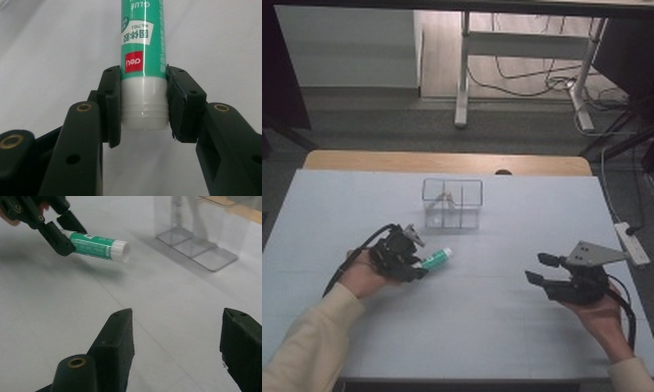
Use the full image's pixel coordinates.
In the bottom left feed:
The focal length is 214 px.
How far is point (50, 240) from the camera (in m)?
0.25
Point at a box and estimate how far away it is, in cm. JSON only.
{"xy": [196, 244], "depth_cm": 27.8}
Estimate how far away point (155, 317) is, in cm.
23.0
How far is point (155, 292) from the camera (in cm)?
25.7
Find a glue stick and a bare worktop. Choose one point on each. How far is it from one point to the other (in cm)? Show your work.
Glue stick: at (98, 244), depth ≈ 24.9 cm
Bare worktop: at (24, 317), depth ≈ 23.1 cm
Difference across the image ≈ 11.4 cm
Depth difference = 24.9 − 23.1 = 1.8 cm
Total distance = √(difference across the image² + depth difference²) = √(11.4² + 1.8²) = 11.5 cm
